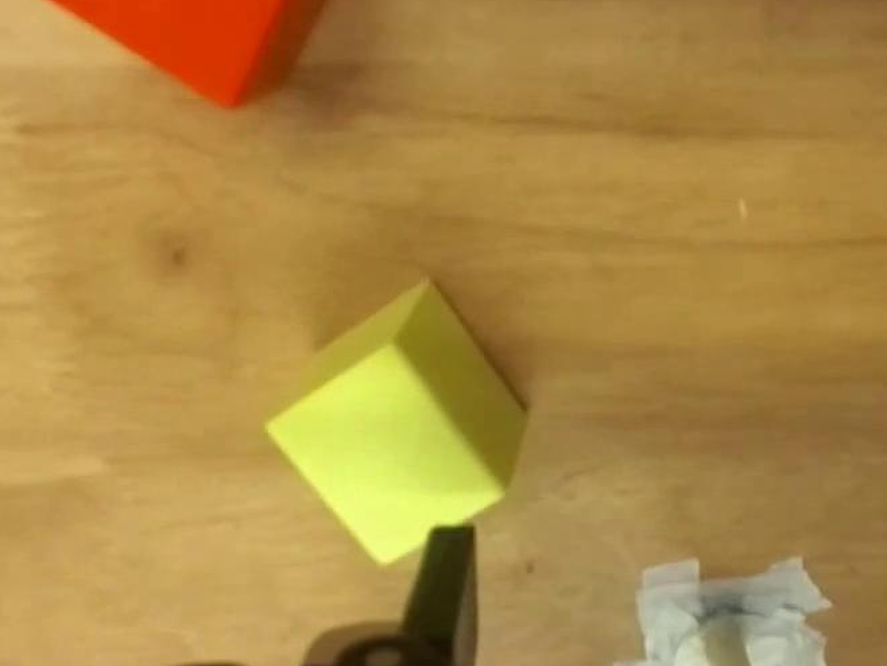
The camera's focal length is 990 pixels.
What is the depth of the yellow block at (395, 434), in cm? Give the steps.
Physical size ≈ 4.0 cm
Edge pixels: (316, 491), (492, 366)
Size in pixels = √((492 − 316)² + (491 − 366)²) = 216 px
Depth = focal length × physical size ÷ size in pixels = 990 × 4.0 ÷ 216 = 18.3 cm
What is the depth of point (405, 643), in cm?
11.8
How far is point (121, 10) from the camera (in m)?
0.135
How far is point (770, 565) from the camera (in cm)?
21.6
